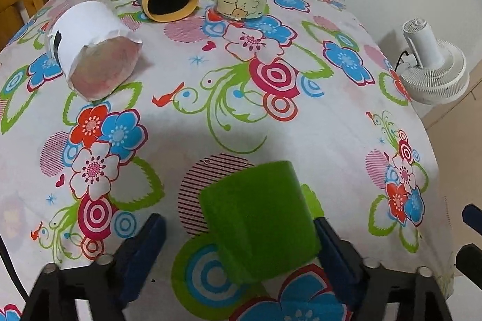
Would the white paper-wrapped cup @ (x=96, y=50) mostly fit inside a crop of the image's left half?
Yes.
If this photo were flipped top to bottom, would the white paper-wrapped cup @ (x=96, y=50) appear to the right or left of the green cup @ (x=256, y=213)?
Left.
